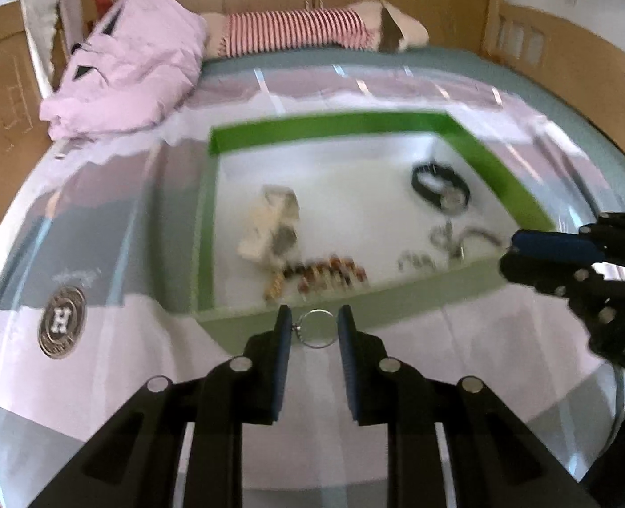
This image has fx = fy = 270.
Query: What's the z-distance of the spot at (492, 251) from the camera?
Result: Close to 23.2 centimetres.
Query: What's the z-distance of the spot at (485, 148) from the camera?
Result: Close to 22.5 centimetres.
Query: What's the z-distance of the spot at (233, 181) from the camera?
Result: Close to 29.3 centimetres.
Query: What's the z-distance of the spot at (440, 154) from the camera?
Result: Close to 30.7 centimetres.
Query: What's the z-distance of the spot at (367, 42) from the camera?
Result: Close to 73.8 centimetres.
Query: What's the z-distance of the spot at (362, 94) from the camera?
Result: Close to 45.9 centimetres.
